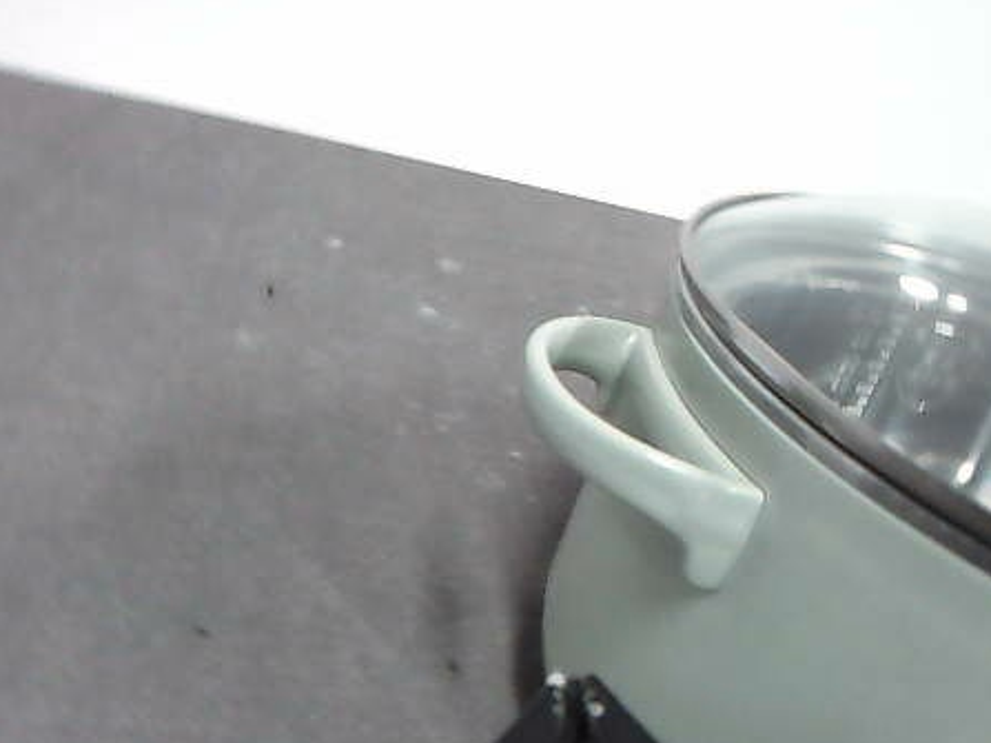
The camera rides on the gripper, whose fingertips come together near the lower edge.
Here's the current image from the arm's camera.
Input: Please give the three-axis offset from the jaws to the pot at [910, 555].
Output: right 5.7 cm, up 0.4 cm, forward 4.4 cm
